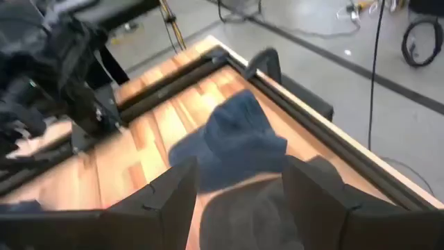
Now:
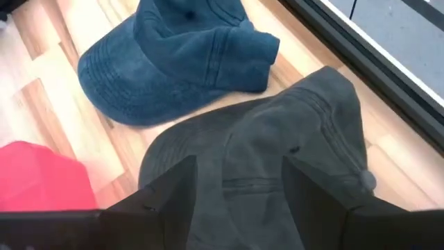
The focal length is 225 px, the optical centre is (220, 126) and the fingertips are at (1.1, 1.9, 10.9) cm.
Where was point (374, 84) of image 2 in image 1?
[354, 166]
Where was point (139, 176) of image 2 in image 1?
[199, 230]
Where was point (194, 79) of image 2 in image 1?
[237, 163]
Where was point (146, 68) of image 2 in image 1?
[209, 155]
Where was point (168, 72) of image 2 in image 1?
[222, 158]
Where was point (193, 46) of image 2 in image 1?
[237, 143]
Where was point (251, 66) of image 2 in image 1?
[271, 155]
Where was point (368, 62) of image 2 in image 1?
[348, 153]
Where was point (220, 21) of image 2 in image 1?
[253, 129]
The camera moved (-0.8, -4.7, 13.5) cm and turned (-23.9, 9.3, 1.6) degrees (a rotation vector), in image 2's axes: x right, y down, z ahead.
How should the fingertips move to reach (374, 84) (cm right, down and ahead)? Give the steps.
In image 1: (354, 166)
Lens distortion: small
Corrected for the turn = (354, 166) rotated by (23.9, -9.3, -1.6) degrees = (310, 68)
Disparity in x = 310 − 374 = -64 px
Pixels from centre = 310 − 220 = 90 px
Depth = (focal length × move right − pixels from centre × move ahead) ÷ disparity = (225 × (-0.8) − 90 × 13.5) ÷ (-64) = (-180 − 1215) ÷ (-64) = -1395 ÷ (-64) = 21.8 cm
Right of the camera ≈ 15.1 cm
Down from the camera ≈ -4.1 cm
From the fingertips = (right, down, depth) − fingertips = (15.1, -4.1, 21.8) − (1.1, 1.9, 10.9) = (14.0, -6.0, 10.9) cm
Between the fingers? no
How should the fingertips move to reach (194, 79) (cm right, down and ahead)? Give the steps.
In image 1: (237, 163)
Lens distortion: small, but the shift is too small to rely on once the turn is undone
Depth by eye ≈ 21.7 cm
Right of the camera = (x − centre x) × depth ÷ focal length = (194 − 220) × 21.7 ÷ 225 = -2.5 cm
Down from the camera = (y − centre y) × depth ÷ focal length = (79 − 126) × 21.7 ÷ 225 = -4.5 cm
From the fingertips = (right, down, depth) − fingertips = (-2.5, -4.5, 21.7) − (1.1, 1.9, 10.9) = (-3.6, -6.4, 10.8) cm
Between the fingers? no
